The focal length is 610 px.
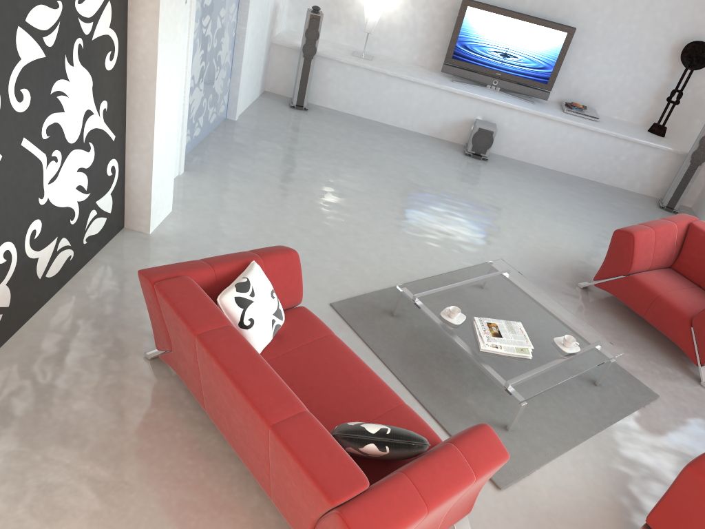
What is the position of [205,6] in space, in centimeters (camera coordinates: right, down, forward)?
(-125, -219, 519)

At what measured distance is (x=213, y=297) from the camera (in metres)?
3.20

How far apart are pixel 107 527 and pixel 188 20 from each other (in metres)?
3.64

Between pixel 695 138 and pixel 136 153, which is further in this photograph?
pixel 695 138

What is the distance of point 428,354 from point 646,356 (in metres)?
1.83

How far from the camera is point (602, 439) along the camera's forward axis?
381cm

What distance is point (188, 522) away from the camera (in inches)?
109

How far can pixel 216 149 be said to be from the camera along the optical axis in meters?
6.00

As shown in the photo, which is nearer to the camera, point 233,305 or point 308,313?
point 233,305

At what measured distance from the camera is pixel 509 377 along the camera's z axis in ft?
11.9

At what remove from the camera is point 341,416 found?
9.78ft

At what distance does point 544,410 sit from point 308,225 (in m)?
2.40

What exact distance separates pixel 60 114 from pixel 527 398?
3.05 metres

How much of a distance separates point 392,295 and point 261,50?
3884mm

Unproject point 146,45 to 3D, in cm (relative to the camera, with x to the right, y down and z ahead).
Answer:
(-129, -137, 382)

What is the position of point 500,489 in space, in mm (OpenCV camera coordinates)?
(800, 1213, 3294)

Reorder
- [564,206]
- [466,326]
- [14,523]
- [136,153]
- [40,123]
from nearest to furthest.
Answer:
[14,523] < [40,123] < [466,326] < [136,153] < [564,206]

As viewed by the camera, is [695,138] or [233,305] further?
[695,138]

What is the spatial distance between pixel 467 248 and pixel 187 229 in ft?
7.95

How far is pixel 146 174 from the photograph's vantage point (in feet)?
14.1

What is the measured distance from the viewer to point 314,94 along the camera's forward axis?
24.9ft

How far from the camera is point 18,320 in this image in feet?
11.4

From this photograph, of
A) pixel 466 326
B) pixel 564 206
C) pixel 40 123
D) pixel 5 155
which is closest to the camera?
pixel 5 155
